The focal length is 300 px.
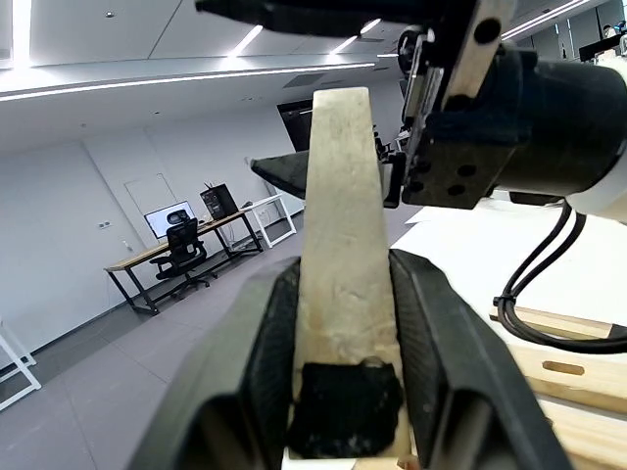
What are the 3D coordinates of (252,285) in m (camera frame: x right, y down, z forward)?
(-0.018, 0.009, 0.073)

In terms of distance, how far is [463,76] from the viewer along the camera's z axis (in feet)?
0.31

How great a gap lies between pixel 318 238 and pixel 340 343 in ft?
0.11

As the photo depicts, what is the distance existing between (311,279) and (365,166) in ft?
0.16

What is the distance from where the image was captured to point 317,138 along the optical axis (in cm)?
11.9

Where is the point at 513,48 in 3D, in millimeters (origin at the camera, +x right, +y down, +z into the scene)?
(68, -73, 106)

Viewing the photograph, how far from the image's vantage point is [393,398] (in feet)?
0.23

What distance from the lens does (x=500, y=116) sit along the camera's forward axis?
102mm

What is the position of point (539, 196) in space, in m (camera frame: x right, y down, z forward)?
(0.106, -0.027, 0.148)

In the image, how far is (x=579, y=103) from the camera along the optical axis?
0.11 meters

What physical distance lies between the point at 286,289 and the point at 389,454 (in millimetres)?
44

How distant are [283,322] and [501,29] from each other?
100mm

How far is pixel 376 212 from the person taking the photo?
97mm

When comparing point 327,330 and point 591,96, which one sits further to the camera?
point 591,96

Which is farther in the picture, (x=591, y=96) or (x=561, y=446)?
(x=591, y=96)

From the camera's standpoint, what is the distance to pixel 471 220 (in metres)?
0.70

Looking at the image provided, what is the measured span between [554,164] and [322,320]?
115mm

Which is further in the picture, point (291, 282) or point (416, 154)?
point (416, 154)

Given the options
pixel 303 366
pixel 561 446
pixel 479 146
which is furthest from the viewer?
pixel 479 146

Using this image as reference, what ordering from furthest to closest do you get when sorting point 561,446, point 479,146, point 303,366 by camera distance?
point 479,146 > point 303,366 > point 561,446

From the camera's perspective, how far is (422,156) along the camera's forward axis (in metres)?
0.11

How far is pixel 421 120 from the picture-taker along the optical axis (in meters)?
0.11
